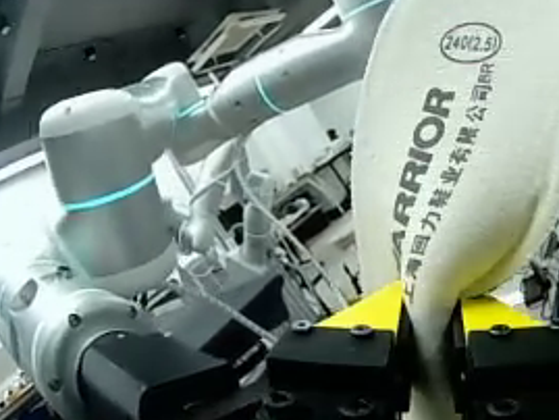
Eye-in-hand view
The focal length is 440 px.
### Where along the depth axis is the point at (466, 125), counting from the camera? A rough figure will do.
11 centimeters from the camera.

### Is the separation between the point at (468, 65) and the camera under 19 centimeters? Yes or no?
yes

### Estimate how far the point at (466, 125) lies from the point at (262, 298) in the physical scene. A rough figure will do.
Around 137 centimeters, point to point.

